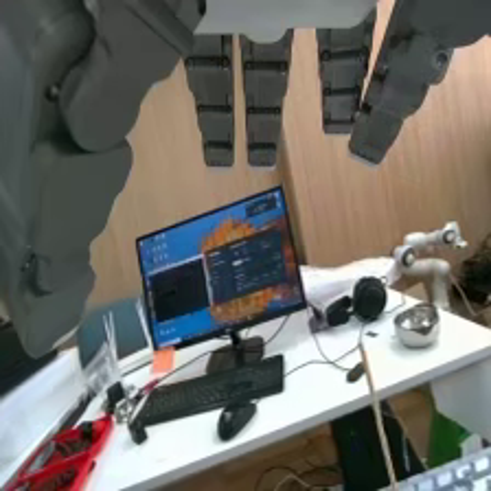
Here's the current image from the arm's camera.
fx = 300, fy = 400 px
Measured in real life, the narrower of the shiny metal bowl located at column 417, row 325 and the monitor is the shiny metal bowl.
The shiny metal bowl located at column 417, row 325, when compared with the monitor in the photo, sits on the right.
